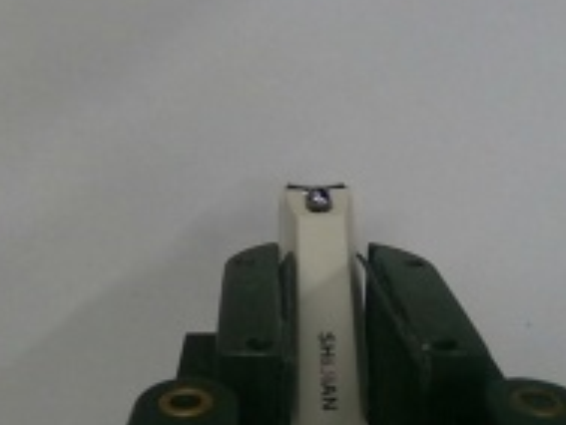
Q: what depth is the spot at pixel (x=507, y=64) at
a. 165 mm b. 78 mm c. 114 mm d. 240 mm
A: a
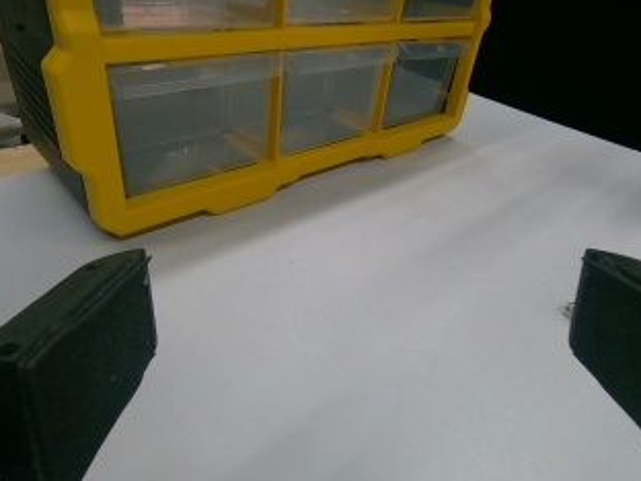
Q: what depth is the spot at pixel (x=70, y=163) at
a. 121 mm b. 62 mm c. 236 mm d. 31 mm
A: c
